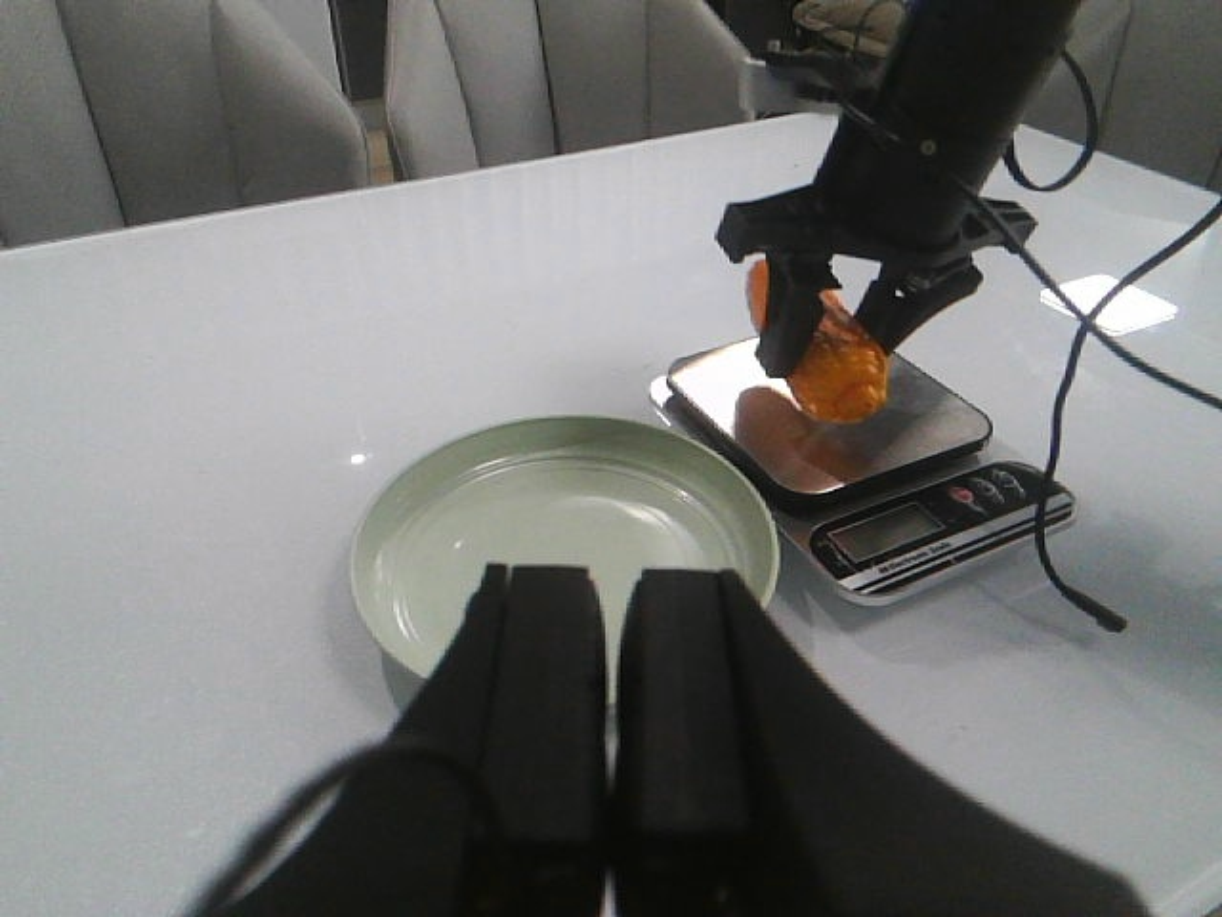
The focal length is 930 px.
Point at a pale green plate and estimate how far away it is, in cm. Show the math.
Pixel: (459, 554)
Opposite edges: (349, 566), (777, 550)
Size in the image = √((777 − 349)² + (566 − 550)²) = 428 px
Real size ≈ 19.4 cm
Distance = focal length × real size / size in the image = 930 × 19.4 / 428 = 42.2 cm
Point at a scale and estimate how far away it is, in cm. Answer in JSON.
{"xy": [938, 411], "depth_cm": 50.5}
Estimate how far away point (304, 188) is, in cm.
103.2
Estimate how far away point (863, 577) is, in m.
0.422
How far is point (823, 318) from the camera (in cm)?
46.9
